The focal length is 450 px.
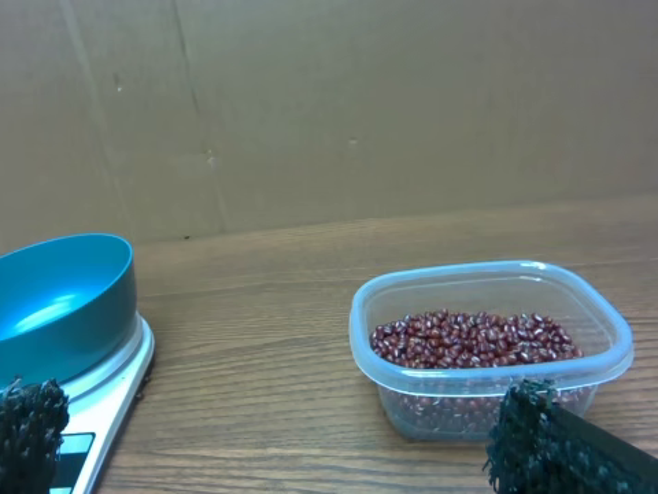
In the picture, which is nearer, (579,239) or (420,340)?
(420,340)

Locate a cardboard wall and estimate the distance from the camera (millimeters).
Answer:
[399, 111], 568 millimeters

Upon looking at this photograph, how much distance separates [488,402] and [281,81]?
17.30 inches

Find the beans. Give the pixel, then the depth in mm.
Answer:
[473,336], 322 mm

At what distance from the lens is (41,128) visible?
22.47 inches

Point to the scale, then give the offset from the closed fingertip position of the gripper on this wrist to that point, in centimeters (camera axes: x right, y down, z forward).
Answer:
(103,398), offset (-16.4, 8.2, 23.2)

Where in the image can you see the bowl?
[29, 309]

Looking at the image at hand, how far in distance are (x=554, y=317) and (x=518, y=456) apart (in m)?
0.272

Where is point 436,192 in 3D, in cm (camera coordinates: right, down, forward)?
(14.2, -7.3, 61.4)

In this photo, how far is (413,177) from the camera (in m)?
0.604

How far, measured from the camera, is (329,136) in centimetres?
58.0

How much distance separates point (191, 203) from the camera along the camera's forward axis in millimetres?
619

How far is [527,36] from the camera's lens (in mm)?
533

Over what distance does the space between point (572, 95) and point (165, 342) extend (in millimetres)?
546

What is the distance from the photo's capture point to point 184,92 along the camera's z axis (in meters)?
0.554

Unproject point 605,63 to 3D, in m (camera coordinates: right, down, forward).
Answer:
(0.319, -0.213, 0.547)

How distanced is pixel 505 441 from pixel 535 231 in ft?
1.619

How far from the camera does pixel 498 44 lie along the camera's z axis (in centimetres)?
53.6

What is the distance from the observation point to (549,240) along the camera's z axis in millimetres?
520

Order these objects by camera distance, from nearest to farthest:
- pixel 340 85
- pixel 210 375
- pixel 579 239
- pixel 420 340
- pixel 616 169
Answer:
pixel 420 340, pixel 210 375, pixel 579 239, pixel 340 85, pixel 616 169

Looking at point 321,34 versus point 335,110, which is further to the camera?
point 335,110
